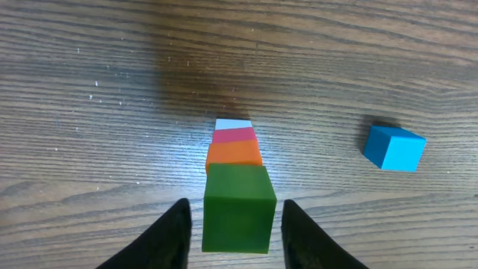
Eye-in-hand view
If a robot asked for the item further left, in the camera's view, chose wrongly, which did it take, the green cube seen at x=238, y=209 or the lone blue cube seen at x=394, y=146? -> The lone blue cube
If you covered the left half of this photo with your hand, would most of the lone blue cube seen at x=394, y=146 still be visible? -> Yes
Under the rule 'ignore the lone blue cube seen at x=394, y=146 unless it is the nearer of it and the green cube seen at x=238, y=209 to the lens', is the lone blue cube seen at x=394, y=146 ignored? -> Yes
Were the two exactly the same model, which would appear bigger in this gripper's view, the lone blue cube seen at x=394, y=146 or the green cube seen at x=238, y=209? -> The green cube
